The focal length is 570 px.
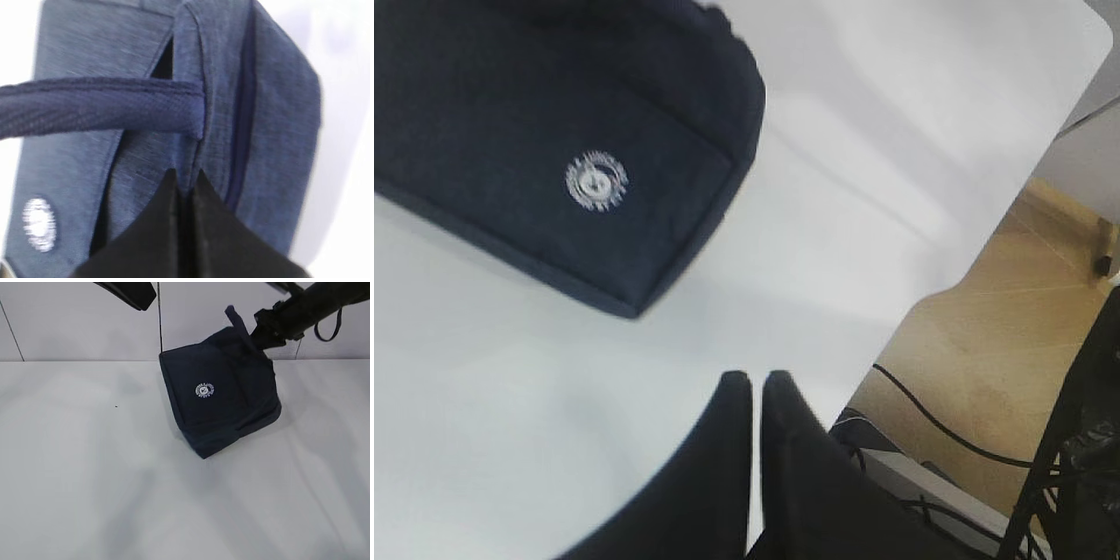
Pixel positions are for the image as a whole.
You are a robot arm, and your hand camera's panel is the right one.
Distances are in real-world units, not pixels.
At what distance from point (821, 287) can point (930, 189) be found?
5.97 inches

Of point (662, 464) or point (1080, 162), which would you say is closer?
point (662, 464)

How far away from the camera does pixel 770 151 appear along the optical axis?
51.3cm

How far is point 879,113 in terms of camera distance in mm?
552

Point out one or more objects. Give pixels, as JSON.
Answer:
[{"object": "bag", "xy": [550, 129]}]

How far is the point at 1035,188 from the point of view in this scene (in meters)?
1.477

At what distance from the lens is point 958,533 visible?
2.050 ft

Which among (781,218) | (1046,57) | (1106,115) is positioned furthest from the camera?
(1106,115)

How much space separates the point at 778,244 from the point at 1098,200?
124.9cm

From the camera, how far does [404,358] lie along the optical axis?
1.325 feet

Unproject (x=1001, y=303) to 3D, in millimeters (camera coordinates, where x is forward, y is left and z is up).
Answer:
(1392, -613, -103)

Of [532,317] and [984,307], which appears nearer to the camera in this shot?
[532,317]

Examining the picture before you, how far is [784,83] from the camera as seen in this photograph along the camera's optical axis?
0.533 meters

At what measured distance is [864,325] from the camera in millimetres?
497

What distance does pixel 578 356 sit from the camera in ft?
1.421

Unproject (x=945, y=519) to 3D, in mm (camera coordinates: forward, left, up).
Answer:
(641, -219, -286)

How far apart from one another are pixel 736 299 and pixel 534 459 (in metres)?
0.190
